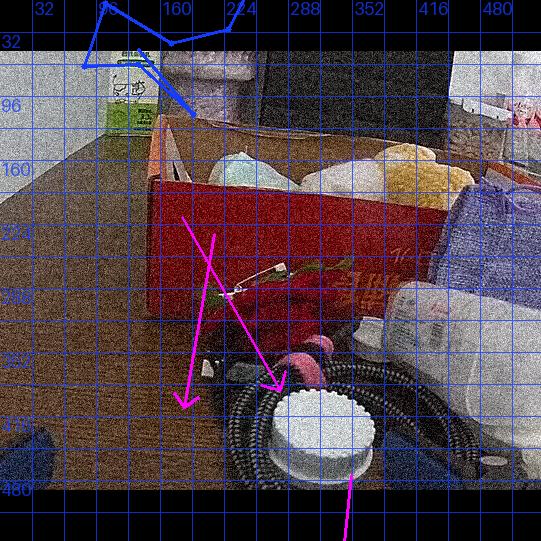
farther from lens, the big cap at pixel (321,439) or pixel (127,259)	pixel (127,259)
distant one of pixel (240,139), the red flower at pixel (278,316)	pixel (240,139)
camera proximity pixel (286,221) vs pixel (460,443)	pixel (460,443)
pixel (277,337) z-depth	213 mm
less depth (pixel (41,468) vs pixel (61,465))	pixel (41,468)
